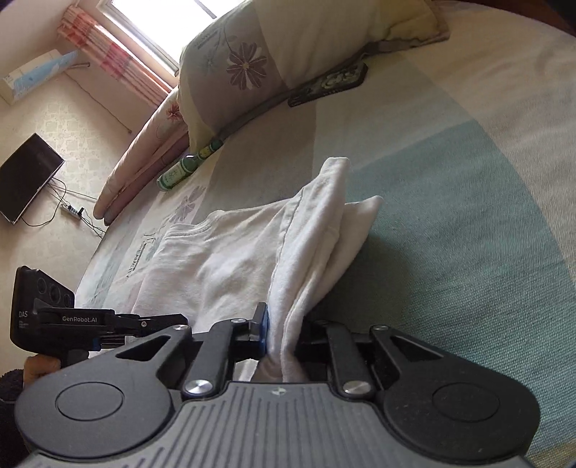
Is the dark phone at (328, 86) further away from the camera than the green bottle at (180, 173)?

No

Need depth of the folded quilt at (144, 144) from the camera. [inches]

Approximately 37.0 in

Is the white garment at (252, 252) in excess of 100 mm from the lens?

Yes

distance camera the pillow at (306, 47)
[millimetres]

Approximately 401 mm

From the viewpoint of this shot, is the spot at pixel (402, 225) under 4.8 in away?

No

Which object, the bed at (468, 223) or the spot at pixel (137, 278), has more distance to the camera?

The spot at pixel (137, 278)

